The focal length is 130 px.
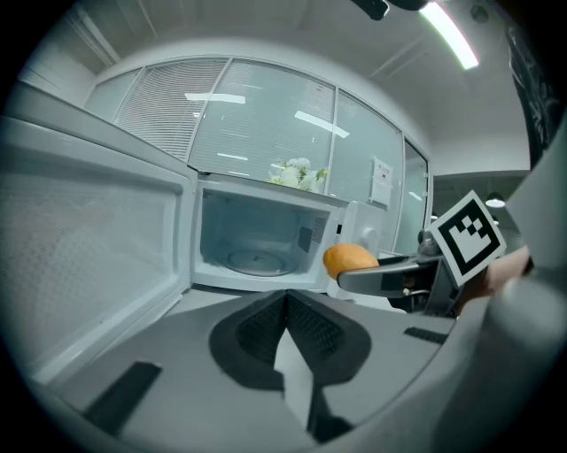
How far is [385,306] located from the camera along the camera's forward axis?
288 mm

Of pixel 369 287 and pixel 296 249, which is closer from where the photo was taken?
pixel 369 287

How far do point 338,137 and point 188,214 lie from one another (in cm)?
129.9

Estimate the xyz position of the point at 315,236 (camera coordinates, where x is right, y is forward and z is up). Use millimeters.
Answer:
(84, 350, -29)

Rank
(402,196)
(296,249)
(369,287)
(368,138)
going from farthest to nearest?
1. (402,196)
2. (368,138)
3. (296,249)
4. (369,287)

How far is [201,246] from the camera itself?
0.930 ft

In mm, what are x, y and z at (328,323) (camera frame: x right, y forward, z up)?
(24, 62, -54)

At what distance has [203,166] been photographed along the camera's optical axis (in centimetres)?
81.4

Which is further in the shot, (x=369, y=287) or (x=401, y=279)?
(x=369, y=287)

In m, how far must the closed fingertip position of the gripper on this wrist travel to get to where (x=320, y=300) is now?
0.030

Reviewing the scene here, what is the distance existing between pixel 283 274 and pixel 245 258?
0.125 m

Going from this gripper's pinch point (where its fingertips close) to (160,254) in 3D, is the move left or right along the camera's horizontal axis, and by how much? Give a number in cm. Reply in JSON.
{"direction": "left", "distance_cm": 19.8}

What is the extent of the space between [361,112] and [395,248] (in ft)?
5.447

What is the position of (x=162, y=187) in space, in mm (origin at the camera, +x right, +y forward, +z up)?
(-169, 144, 54)

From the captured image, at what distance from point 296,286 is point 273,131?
3.459ft

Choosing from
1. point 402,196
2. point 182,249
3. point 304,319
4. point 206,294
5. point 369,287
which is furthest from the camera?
point 402,196

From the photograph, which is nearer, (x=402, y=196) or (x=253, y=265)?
(x=253, y=265)

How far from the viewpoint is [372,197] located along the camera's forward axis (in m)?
1.182

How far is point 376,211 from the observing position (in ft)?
0.925

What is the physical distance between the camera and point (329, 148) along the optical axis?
3.317 ft

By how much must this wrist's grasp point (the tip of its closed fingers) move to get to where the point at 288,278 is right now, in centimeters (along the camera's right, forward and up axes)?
(0.2, 20.6, -7.6)

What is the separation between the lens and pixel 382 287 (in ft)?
0.369

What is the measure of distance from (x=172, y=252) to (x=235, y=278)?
136mm

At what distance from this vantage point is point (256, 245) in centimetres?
53.1

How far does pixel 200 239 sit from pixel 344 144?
1306 millimetres

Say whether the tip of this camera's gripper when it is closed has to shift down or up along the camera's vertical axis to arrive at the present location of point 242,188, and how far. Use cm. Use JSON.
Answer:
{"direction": "up", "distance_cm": 12.6}

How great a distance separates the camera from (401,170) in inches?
49.97
